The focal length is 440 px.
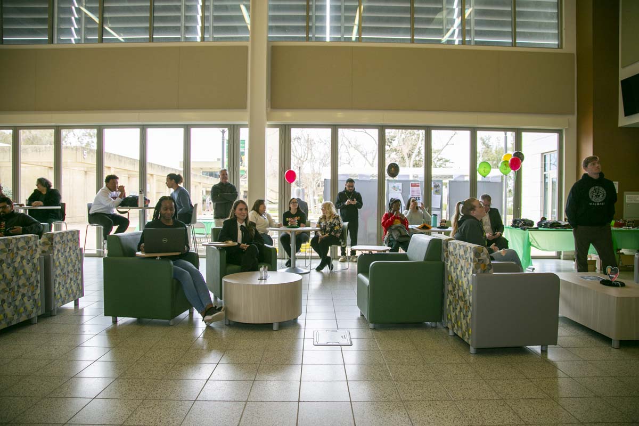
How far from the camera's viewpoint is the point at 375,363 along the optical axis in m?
3.38

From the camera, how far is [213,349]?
369 centimetres

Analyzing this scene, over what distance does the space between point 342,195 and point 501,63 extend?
173 inches

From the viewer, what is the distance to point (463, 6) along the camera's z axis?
9.38 m

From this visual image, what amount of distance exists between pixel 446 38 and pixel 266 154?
4.52 metres

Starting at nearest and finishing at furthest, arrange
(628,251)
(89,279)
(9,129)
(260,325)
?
(260,325), (89,279), (628,251), (9,129)

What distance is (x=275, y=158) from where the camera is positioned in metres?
9.23

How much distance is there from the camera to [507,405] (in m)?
2.68

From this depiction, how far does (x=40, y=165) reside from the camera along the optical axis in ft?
31.2

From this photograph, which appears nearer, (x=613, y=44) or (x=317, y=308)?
(x=317, y=308)

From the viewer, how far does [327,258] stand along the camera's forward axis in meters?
7.80

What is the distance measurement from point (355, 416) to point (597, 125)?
856 cm

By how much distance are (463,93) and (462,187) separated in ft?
6.45

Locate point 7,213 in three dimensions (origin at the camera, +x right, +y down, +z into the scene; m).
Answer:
(-3.63, 0.01, 5.13)

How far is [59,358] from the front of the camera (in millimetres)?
3451

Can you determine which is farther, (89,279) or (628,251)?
(628,251)

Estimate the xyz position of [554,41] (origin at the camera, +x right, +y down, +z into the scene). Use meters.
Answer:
(5.03, -3.68, 9.47)

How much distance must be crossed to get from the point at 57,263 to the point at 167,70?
18.7 feet

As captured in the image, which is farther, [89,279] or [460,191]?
[460,191]

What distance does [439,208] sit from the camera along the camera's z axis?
31.2ft

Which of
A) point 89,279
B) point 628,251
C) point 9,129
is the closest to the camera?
point 89,279

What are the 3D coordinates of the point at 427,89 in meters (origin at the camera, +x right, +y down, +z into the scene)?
(2.24, -2.55, 9.14)

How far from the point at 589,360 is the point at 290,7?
8369 millimetres
